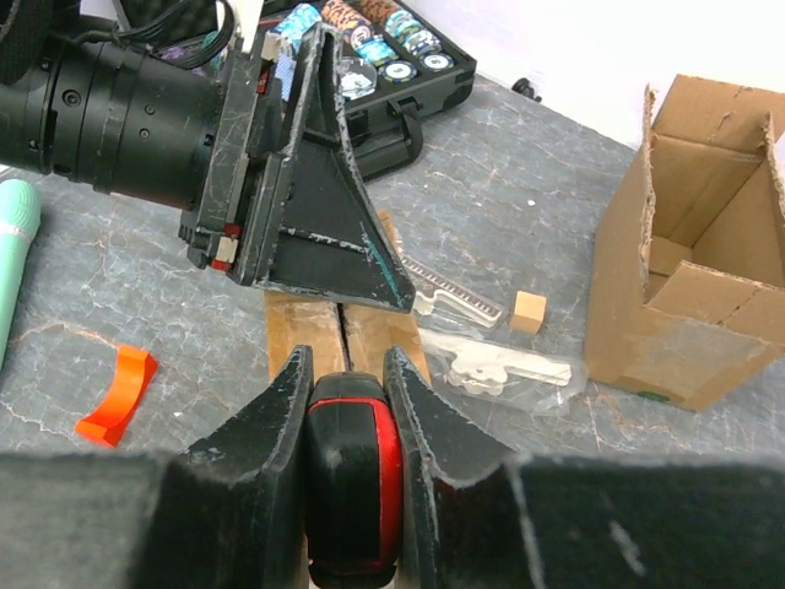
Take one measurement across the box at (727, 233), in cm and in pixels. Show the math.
Physical span: about 23.6 cm
Opposite edges: (712, 403), (741, 86)
Span in pixels = sqrt((741 - 712)^2 + (403 - 86)^2) = 318 px
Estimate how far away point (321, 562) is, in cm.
10.1
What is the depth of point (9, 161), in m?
0.196
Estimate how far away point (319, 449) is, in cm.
9.7
